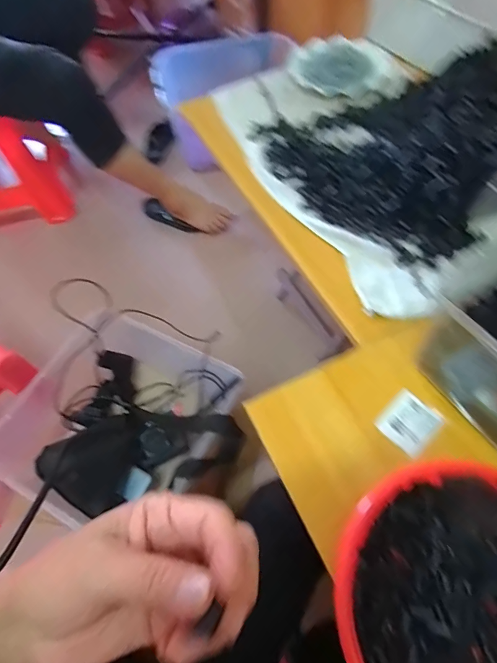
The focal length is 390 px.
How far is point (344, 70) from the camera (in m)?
0.726
